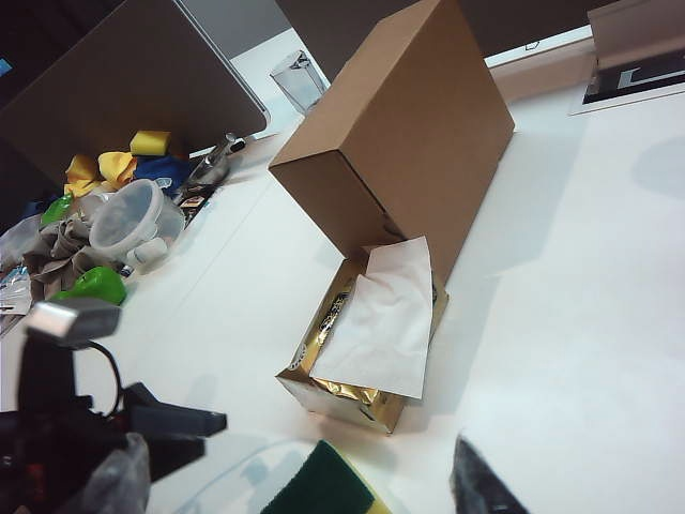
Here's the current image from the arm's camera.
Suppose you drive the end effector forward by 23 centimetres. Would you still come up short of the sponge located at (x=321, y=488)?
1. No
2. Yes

1.

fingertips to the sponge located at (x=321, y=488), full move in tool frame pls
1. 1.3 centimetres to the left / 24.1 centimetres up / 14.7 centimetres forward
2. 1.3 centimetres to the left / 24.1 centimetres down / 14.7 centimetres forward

2.

